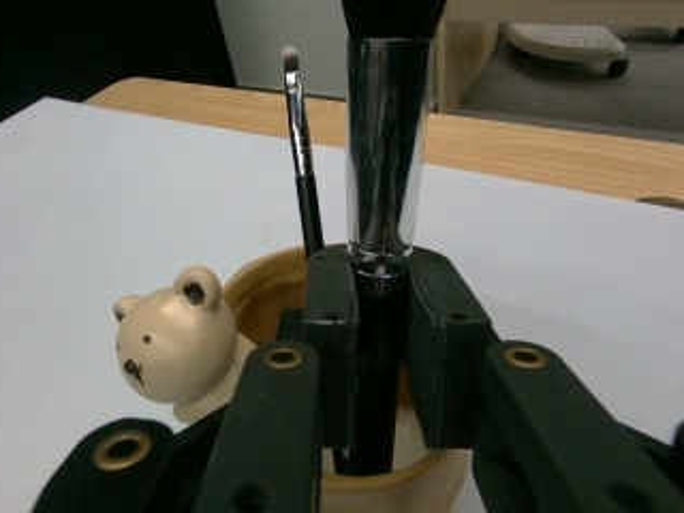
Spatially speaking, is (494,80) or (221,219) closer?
(221,219)

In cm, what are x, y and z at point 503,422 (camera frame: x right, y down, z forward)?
(2.2, 2.3, 6.4)

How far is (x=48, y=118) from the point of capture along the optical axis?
1.410 ft

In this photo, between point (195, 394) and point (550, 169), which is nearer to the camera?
point (195, 394)

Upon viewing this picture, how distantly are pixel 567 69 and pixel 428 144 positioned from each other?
1.570 metres

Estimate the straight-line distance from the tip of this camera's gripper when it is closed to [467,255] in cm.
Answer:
13.6

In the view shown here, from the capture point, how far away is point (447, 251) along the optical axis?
0.787 feet

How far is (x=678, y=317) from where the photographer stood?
19.5cm

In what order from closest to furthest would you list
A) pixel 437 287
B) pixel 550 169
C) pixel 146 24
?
pixel 437 287
pixel 550 169
pixel 146 24

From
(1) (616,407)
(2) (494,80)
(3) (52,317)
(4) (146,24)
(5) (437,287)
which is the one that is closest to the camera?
(5) (437,287)

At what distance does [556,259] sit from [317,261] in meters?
0.166

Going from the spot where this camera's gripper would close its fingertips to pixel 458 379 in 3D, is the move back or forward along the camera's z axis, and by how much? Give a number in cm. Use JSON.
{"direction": "back", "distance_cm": 3.6}

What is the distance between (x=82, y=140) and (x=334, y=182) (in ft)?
0.784

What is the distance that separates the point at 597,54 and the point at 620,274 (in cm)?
160.7

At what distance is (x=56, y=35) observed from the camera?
1063 mm

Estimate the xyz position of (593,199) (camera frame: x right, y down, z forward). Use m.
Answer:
(0.134, -0.030, 0.249)

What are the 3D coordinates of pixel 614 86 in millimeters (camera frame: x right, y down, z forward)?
(877, -547, 1498)

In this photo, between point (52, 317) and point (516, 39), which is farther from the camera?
point (516, 39)

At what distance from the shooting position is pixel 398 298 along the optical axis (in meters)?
0.093

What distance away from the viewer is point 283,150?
1.083 ft

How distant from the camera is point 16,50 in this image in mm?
1001

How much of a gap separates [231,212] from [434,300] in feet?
0.735

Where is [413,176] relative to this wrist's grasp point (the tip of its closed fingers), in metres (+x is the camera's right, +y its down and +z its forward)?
(0.006, -0.021, -0.028)

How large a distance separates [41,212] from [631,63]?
6.069 ft

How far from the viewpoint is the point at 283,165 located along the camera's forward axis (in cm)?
31.7

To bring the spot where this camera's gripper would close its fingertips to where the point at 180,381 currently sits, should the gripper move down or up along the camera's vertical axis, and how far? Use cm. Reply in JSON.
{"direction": "down", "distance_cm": 1.9}

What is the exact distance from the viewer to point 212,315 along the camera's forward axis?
0.319 feet
